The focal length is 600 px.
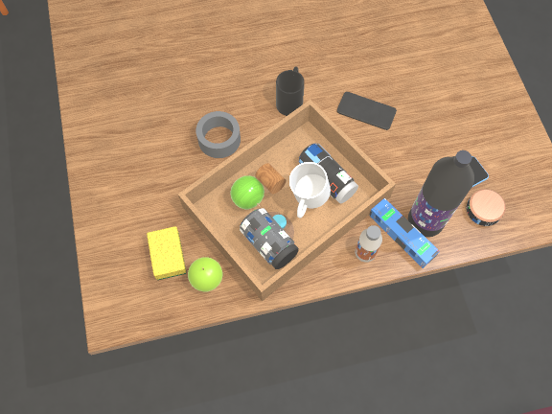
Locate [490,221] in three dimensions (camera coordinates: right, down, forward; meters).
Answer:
(0.498, 0.035, 1.383)

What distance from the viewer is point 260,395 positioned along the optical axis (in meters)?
1.931

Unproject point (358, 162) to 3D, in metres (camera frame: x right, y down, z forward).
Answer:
(0.199, -0.107, 1.437)

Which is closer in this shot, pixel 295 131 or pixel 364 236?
pixel 364 236

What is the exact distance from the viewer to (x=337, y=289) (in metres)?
1.350

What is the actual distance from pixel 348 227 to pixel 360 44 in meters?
0.554

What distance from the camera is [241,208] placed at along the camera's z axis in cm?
142.8

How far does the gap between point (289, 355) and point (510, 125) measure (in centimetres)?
100.5

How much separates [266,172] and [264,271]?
0.738ft

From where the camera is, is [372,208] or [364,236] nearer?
[364,236]

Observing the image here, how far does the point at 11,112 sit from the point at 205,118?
124.7 centimetres

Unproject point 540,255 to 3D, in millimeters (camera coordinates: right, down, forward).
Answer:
(945, 173, 2123)

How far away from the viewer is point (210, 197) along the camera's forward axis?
1439 mm

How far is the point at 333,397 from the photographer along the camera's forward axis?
192.8 cm

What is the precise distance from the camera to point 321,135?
1.509m

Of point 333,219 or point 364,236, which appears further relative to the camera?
point 333,219

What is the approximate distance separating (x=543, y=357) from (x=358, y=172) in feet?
3.417

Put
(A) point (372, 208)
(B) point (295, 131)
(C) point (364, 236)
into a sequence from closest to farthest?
(C) point (364, 236) < (A) point (372, 208) < (B) point (295, 131)

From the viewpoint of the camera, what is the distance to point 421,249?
53.09 inches

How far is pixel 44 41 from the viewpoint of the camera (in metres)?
2.504

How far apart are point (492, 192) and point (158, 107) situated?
85.4cm

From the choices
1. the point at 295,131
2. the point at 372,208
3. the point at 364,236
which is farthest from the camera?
the point at 295,131

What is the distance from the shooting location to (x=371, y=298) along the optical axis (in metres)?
2.060
